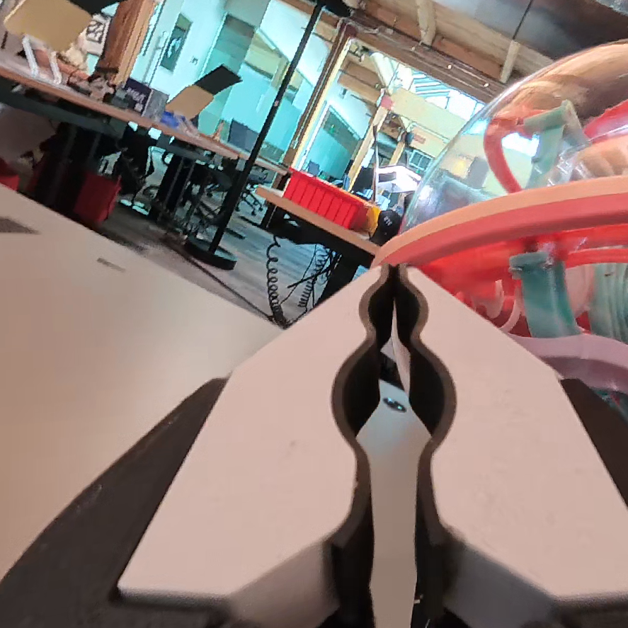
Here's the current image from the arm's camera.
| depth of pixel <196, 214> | 502 cm. |
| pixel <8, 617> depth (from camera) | 7 cm. |
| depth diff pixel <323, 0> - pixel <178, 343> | 316 cm. |
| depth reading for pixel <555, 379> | 9 cm. |
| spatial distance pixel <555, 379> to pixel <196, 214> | 509 cm. |
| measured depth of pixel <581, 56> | 16 cm. |
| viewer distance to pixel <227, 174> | 492 cm. |
